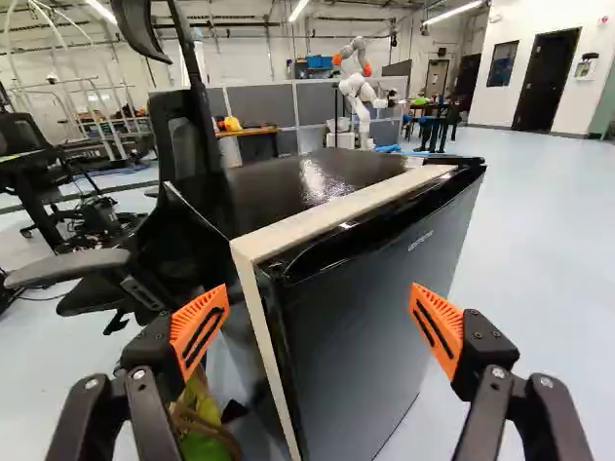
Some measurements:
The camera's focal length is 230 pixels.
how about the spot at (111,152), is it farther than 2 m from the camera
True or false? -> true
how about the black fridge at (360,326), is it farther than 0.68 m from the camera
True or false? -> false
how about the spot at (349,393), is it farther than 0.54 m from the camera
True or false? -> false
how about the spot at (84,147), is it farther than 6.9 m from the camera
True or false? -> false
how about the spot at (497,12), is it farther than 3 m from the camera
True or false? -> true
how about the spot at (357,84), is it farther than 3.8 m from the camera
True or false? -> false
